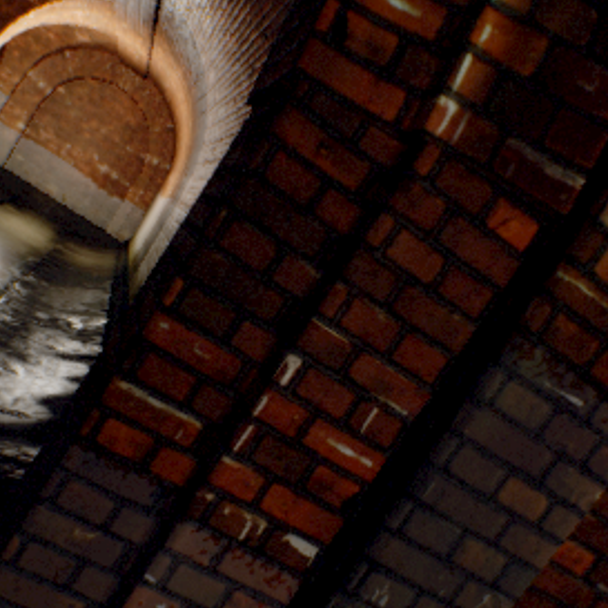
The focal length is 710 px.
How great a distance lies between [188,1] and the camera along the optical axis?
10.2 m

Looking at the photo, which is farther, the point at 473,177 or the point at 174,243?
the point at 174,243

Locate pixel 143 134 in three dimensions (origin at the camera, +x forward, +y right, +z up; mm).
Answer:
(20964, -4664, 4766)

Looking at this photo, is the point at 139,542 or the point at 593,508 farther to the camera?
the point at 593,508

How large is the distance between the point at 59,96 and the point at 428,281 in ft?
67.9

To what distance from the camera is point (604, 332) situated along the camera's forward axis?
1.66 m

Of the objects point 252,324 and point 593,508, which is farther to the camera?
point 593,508

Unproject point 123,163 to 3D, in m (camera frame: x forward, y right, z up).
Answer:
(20.95, -5.26, 3.95)

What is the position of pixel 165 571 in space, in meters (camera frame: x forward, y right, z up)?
(1.63, -0.33, -0.64)

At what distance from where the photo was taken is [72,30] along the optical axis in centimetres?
1846

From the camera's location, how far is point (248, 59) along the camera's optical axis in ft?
25.7

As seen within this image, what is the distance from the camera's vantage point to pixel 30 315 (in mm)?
8918

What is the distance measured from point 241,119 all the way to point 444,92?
6800 millimetres

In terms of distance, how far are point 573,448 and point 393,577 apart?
1.76ft

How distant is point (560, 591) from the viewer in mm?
2033

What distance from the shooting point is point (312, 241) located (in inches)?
68.8

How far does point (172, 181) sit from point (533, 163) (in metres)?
15.6

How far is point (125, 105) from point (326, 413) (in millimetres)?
20579

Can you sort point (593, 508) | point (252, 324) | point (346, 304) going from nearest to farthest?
1. point (346, 304)
2. point (252, 324)
3. point (593, 508)

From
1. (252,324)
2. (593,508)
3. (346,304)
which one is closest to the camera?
(346,304)

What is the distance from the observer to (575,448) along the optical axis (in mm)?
1714

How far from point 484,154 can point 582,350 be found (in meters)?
0.50

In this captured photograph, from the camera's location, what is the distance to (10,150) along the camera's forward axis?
65.3 ft
